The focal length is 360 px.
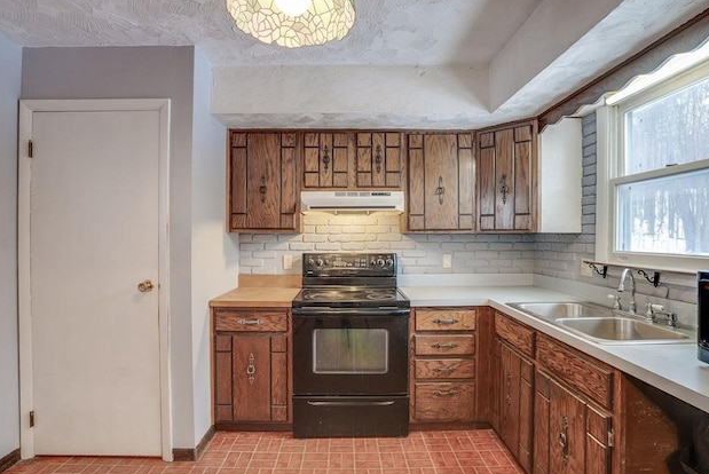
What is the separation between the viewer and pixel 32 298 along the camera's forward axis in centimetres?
203

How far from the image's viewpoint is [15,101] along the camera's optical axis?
2029 mm

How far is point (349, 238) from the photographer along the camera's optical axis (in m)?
2.91

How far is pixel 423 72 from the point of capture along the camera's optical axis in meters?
2.33

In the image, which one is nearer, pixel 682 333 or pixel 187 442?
pixel 682 333

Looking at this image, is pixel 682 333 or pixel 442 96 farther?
pixel 442 96

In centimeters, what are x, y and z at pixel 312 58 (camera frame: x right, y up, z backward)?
(-27, 112, -223)

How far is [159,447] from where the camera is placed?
2.05 metres

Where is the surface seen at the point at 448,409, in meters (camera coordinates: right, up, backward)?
(0.61, -1.13, -2.32)

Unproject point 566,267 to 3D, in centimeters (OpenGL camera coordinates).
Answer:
(150, -22, -253)

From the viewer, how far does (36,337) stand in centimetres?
204

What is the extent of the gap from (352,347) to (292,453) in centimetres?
71

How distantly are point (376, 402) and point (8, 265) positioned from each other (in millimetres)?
2296

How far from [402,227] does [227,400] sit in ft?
5.64

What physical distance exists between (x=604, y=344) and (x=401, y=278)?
1648mm

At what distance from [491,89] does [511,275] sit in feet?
4.81

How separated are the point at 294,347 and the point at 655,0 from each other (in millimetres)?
2317

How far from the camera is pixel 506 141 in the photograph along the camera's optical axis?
2545mm

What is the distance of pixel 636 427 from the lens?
125 centimetres

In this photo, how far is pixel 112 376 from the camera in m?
2.05
